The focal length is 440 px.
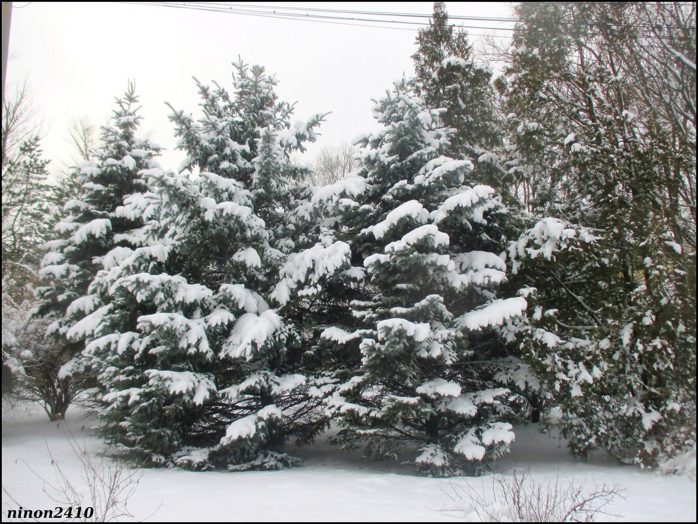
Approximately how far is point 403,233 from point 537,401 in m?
3.85

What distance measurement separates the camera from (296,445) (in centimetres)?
795

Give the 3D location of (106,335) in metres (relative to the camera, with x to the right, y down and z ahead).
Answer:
(-3.71, 1.12, 6.75)

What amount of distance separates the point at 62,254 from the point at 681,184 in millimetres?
9916

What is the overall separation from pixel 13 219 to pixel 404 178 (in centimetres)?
634

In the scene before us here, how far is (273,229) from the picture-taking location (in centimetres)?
771

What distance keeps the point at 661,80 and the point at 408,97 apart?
12.3 ft

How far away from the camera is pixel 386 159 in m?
7.11

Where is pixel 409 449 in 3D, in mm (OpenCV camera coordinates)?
(1035, 3228, 7590)

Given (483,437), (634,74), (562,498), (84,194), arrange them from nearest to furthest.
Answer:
1. (562,498)
2. (483,437)
3. (634,74)
4. (84,194)

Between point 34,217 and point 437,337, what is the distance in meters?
7.45

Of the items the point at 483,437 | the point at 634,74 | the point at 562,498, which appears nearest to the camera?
the point at 562,498

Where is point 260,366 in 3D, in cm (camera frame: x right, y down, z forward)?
(-141, 165, 698)

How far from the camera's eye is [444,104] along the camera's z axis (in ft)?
28.2

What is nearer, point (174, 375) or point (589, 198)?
point (174, 375)

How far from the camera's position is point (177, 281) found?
6344 millimetres

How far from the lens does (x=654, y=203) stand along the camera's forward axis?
621 cm

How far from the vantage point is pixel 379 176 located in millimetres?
7406

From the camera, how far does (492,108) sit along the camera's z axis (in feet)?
30.6

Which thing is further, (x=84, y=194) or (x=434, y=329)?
(x=84, y=194)

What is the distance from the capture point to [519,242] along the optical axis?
274 inches

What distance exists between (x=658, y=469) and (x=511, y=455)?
241 centimetres

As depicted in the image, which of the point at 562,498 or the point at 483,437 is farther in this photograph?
the point at 483,437
